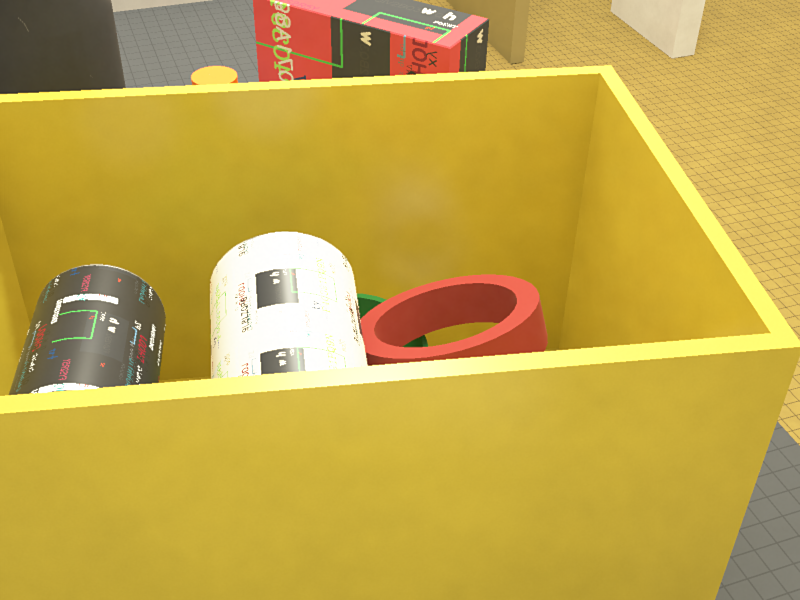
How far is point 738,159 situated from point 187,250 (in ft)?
5.866

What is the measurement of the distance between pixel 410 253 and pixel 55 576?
1.038 ft

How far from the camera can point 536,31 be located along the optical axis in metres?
2.691

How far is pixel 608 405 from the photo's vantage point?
0.416 metres

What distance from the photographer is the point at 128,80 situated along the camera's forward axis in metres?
1.069

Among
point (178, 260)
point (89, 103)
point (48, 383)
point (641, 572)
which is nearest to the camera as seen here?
point (48, 383)

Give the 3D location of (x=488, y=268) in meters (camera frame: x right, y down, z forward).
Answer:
(0.060, -0.021, 0.684)

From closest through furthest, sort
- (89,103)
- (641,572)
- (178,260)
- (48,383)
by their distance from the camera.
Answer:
(48,383) → (641,572) → (89,103) → (178,260)

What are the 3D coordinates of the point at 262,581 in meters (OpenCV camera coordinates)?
(-0.062, 0.127, 0.456)

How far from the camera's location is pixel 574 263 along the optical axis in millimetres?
685

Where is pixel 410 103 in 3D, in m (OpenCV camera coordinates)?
(0.006, -0.116, 0.599)

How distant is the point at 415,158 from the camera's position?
622 mm

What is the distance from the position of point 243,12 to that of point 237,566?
0.902 meters

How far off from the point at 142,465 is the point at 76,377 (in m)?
0.064

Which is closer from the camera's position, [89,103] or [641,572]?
[641,572]

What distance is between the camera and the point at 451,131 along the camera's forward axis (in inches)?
24.18

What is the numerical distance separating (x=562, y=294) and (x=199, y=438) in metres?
0.370

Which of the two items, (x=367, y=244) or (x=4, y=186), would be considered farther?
(x=367, y=244)

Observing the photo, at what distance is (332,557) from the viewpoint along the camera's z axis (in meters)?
0.453

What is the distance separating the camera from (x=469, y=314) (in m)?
0.565

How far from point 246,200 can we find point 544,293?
0.218 meters

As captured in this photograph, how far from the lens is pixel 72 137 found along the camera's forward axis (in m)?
0.582
